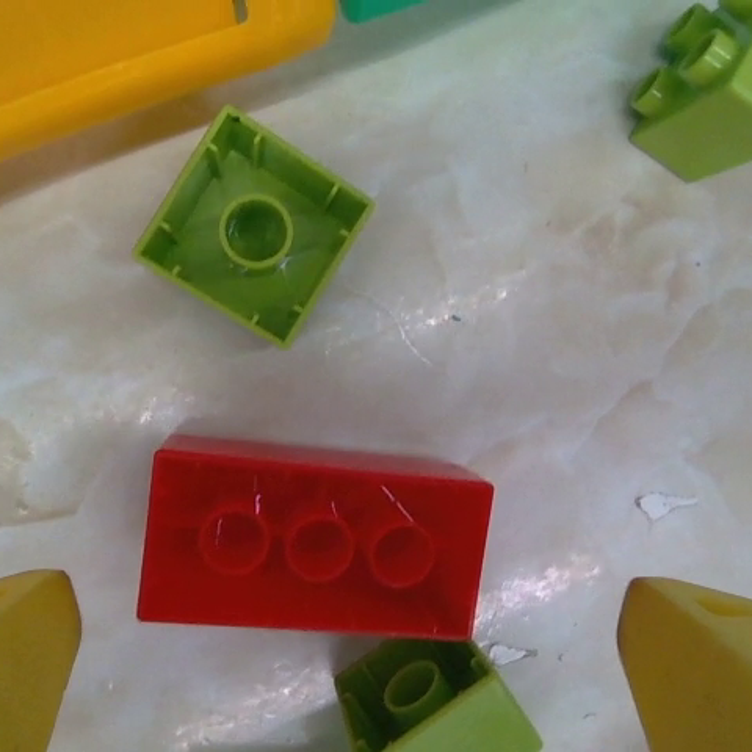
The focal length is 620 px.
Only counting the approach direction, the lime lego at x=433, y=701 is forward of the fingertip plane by one centimetre.
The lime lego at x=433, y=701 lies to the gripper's right.
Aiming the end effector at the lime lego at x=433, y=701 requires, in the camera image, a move down.
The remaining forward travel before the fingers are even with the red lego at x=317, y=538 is two centimetres.
